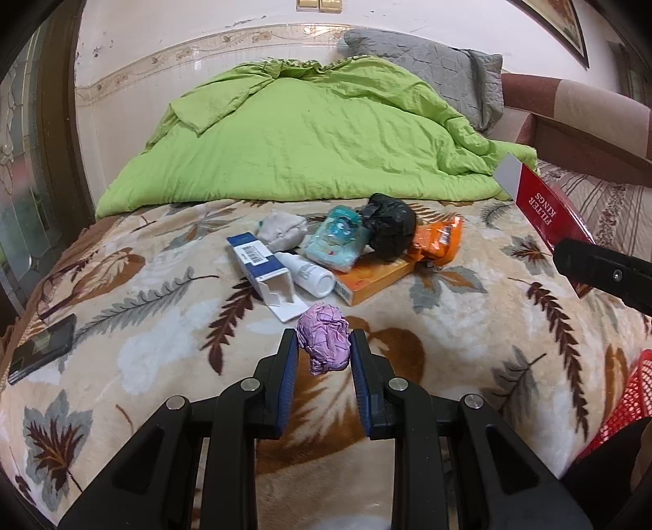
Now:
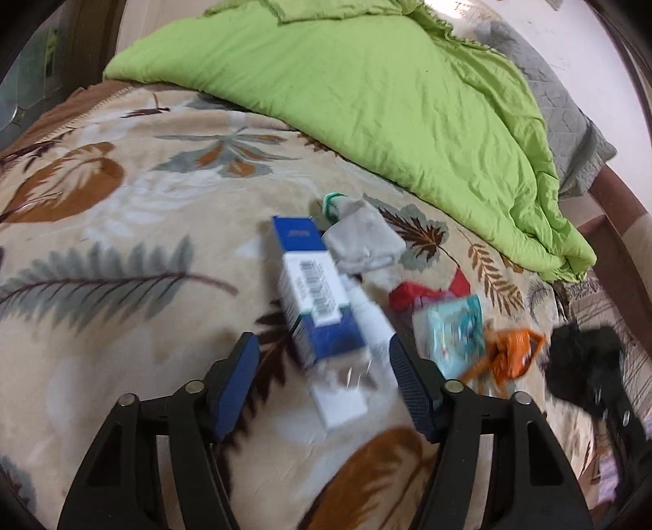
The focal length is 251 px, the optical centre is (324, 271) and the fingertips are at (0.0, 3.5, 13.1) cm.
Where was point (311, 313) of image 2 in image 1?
[250, 263]
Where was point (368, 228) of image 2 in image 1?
[274, 219]
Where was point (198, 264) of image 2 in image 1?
[196, 273]
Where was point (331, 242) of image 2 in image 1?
[260, 236]
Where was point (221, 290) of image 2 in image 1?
[211, 277]
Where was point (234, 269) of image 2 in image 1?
[216, 268]
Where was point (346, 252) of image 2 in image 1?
[269, 236]
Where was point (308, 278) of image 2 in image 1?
[247, 252]
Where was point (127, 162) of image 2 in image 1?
[144, 253]
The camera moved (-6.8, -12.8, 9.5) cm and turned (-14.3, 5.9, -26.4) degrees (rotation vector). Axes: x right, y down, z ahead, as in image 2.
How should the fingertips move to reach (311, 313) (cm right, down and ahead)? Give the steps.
Same point in image 1: (250, 263)
Lens distortion: small
Without the rotation = (250, 263) rotated by (14.3, -5.9, 26.4) degrees = (244, 157)
Parallax in y = 157 - 313 = -156 px
Pixels from centre = 157 - 271 = -114 px
Depth = (focal length * move down - pixels from centre * move ahead) / parallax = (251 * (-12.8) - (-114) * 9.5) / (-156) = (-3212.8 - (-1083)) / (-156) = -2129.8 / (-156) = 13.7 cm
Right of the camera = (x - centre x) * depth / focal length = (311 - 324) * 13.7 / 251 = -0.7 cm
Down from the camera = (y - centre y) * depth / focal length = (313 - 271) * 13.7 / 251 = 2.3 cm
Offset = (right, down, depth) - fingertips = (-0.7, 2.3, 13.7) - (0.0, 3.5, 13.1) = (-0.7, -1.2, 0.6) cm
Between the fingers? maybe
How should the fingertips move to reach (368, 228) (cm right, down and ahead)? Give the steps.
Same point in image 1: (274, 219)
Lens distortion: small
Without the rotation = (274, 219) rotated by (14.3, -5.9, 26.4) degrees = (288, 123)
Parallax in y = 123 - 228 = -105 px
Pixels from centre = 123 - 271 = -148 px
Depth = (focal length * move down - pixels from centre * move ahead) / parallax = (251 * (-12.8) - (-148) * 9.5) / (-105) = (-3212.8 - (-1406)) / (-105) = -1806.8 / (-105) = 17.2 cm
Right of the camera = (x - centre x) * depth / focal length = (368 - 324) * 17.2 / 251 = 3.0 cm
Down from the camera = (y - centre y) * depth / focal length = (228 - 271) * 17.2 / 251 = -2.9 cm
Offset = (right, down, depth) - fingertips = (3.0, -2.9, 17.2) - (0.0, 3.5, 13.1) = (3.0, -6.4, 4.1) cm
Between the fingers? no
